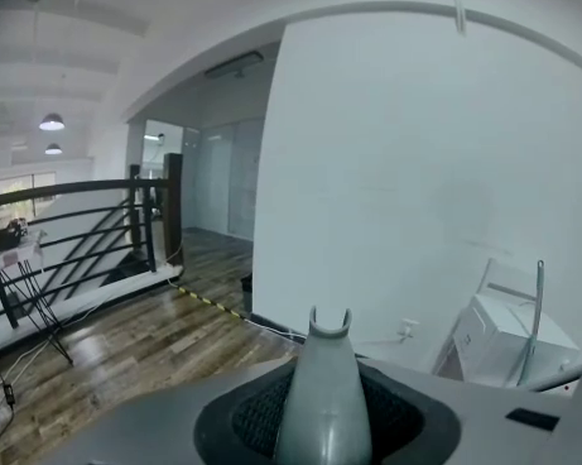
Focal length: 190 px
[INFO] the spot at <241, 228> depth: 154 in
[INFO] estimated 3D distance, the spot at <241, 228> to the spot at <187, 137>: 99 in
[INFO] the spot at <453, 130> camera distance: 25 in
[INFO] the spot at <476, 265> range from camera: 24 in
